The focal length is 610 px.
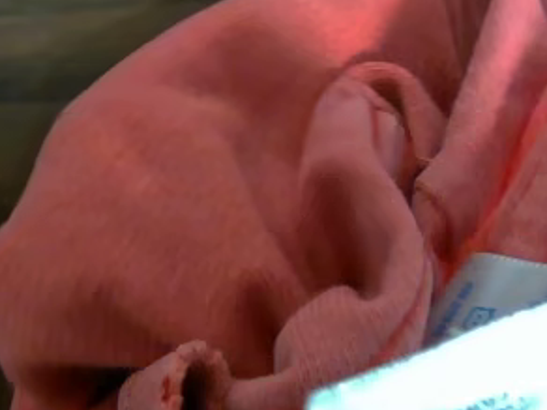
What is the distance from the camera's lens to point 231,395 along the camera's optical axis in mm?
83

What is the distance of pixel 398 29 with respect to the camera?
130mm

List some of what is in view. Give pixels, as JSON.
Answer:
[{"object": "white label", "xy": [502, 369]}]

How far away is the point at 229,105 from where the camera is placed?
0.11m

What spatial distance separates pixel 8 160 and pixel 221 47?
40 mm

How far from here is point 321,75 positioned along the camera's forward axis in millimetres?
119

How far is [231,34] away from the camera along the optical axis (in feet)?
0.36

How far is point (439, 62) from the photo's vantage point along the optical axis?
138mm

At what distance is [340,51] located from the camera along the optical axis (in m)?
0.12

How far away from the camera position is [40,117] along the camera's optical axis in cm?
9.7

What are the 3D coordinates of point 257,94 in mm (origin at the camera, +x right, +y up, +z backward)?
(-3, 20, -112)

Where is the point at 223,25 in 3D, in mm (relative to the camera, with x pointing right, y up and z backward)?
(-9, 32, -109)
